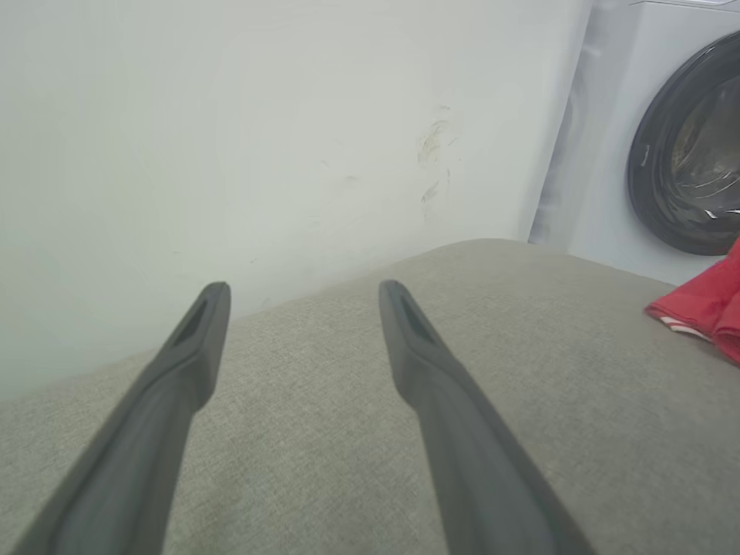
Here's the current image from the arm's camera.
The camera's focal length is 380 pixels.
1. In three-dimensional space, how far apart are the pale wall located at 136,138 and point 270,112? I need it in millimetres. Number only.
152
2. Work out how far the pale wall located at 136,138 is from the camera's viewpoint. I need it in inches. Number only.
12.7
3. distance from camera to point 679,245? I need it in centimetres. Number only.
93.6
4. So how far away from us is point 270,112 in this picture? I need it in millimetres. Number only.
415
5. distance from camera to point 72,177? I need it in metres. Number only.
0.294
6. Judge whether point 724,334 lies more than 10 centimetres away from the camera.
yes
